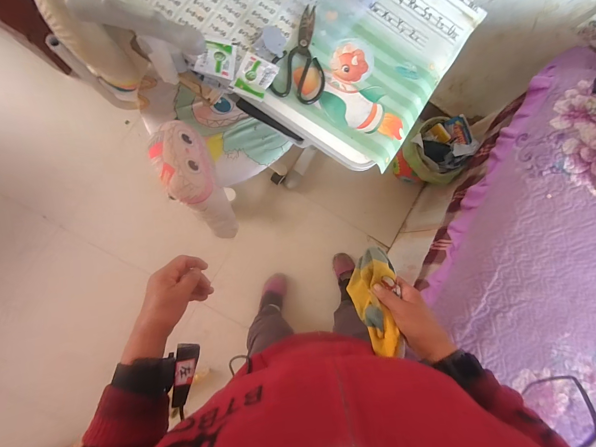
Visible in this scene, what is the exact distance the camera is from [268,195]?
3.813 feet

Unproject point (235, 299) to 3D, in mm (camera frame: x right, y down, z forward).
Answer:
(-264, 325, 1165)

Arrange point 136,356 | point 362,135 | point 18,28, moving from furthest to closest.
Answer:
point 18,28 → point 362,135 → point 136,356

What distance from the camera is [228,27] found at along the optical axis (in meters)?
0.53

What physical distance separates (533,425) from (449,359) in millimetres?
90

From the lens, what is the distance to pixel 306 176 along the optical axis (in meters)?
1.19

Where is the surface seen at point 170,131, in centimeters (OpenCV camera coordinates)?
(-21.4, -15.4, 45.9)

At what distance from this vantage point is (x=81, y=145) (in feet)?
3.52

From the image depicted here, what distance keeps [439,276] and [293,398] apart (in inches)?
24.48

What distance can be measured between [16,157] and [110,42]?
895 millimetres

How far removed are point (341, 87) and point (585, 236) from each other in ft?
2.30

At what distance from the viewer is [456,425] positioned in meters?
0.18

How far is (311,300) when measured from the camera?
115.9cm

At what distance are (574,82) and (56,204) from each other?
1729 mm

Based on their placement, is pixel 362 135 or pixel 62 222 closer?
pixel 362 135

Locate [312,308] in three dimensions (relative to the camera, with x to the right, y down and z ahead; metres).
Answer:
(0.062, 0.359, 1.150)

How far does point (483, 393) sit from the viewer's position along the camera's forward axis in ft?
1.02

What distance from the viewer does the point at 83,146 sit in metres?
1.07

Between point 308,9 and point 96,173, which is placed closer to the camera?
point 308,9

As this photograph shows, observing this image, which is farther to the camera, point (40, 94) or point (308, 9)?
point (40, 94)

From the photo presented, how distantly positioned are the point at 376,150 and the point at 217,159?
0.42 m

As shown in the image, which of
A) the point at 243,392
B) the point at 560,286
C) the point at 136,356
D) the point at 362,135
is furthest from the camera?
the point at 560,286

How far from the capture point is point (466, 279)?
64.3 centimetres
